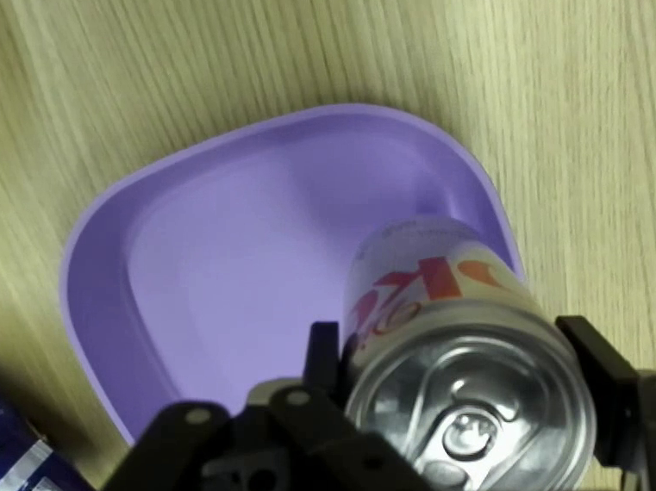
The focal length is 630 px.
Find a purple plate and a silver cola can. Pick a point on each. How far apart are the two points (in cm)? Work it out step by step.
Purple plate: pixel (213, 243), depth ≈ 27.4 cm
Silver cola can: pixel (470, 394), depth ≈ 13.7 cm
Gap in the image plane ≈ 9.2 cm
Depth gap = 27.4 − 13.7 = 13.7 cm
Distance = √(gap in the image plane² + depth gap²) = √(9.2² + 13.7²) = 16.5 cm
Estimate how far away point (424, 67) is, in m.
0.245
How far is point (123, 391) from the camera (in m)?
0.280
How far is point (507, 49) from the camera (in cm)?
24.3
